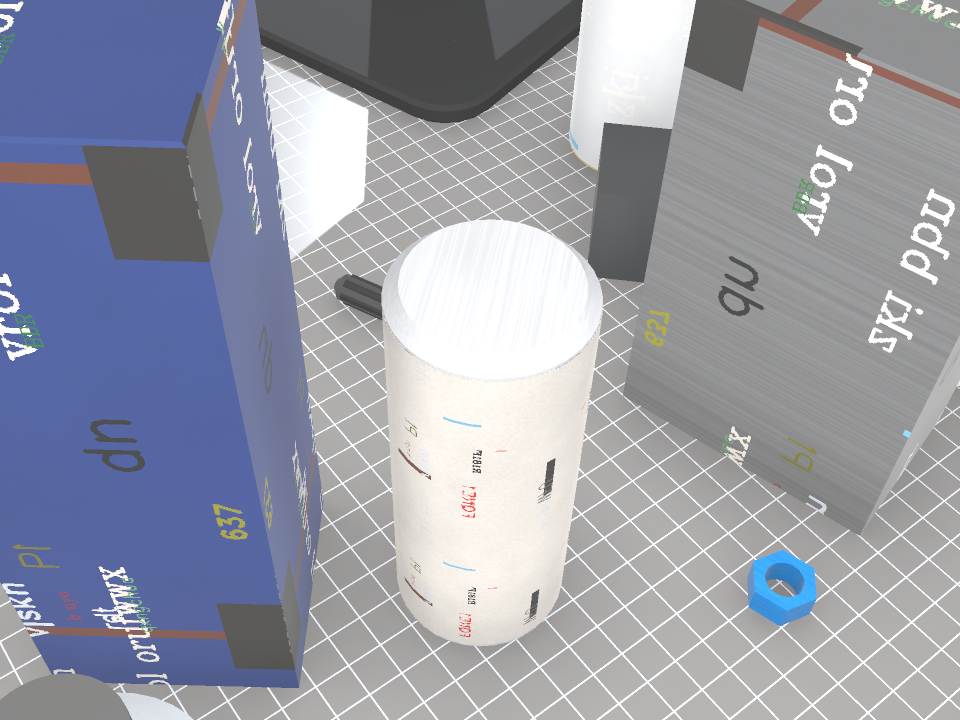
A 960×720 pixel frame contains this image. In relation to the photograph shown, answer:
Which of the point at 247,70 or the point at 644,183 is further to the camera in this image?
the point at 644,183

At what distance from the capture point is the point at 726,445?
0.40 meters

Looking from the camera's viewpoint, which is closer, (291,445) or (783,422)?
(291,445)

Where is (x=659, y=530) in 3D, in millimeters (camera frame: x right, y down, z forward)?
(60, 57, 384)

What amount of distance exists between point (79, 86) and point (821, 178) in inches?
7.67

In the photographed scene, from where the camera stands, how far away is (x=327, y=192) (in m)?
0.49

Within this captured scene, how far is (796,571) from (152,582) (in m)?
0.20

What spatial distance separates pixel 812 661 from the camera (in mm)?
354

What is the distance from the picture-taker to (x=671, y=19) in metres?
0.44

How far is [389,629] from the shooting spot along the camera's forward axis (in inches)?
14.07

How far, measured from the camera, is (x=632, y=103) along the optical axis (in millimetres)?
471

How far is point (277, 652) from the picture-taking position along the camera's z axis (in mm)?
326

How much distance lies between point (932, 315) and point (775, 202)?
0.173ft

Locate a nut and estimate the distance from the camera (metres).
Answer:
[788, 574], 0.369 metres

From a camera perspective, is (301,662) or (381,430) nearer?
(301,662)

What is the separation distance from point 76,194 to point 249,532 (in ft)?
0.35

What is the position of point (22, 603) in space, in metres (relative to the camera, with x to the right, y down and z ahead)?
(-0.123, 0.066, 0.307)

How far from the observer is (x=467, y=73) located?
54.0 cm
